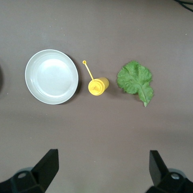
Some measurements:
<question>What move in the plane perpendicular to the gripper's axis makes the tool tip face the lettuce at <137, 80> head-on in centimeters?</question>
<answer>right by 9 cm, then up by 7 cm</answer>
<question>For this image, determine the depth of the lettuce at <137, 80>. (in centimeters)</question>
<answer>56 cm</answer>
